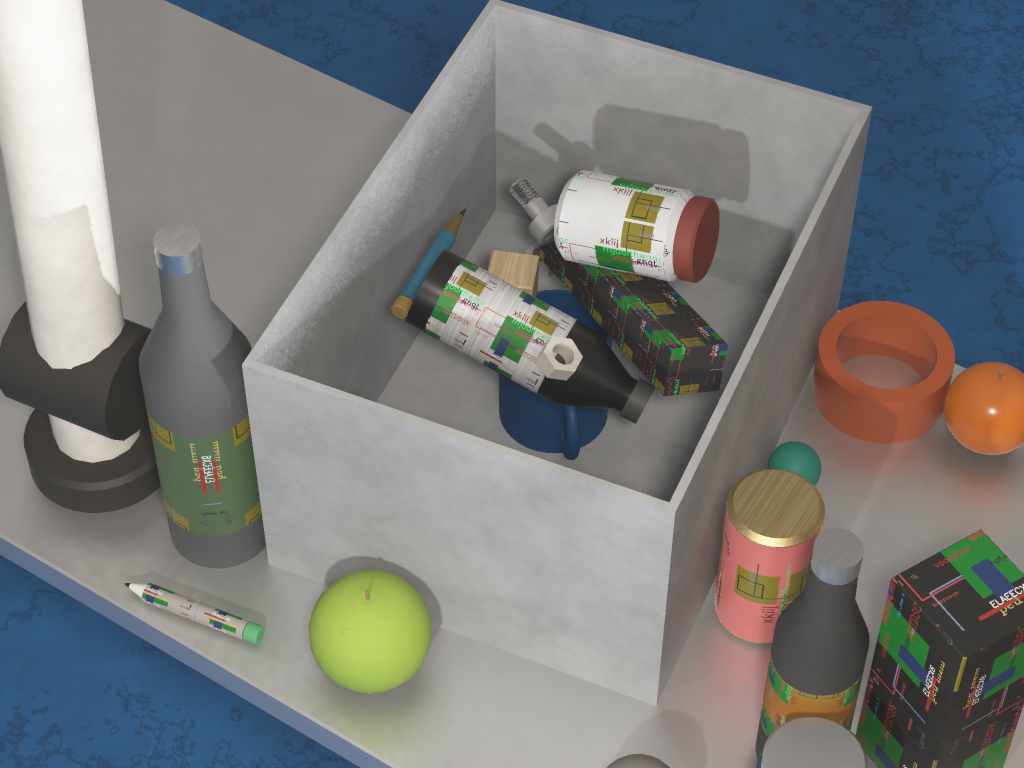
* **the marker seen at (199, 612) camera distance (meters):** 1.6
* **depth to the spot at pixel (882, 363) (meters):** 1.7
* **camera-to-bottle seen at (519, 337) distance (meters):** 1.6
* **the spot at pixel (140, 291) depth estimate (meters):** 1.8
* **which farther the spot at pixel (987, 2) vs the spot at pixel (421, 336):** spot at pixel (987, 2)
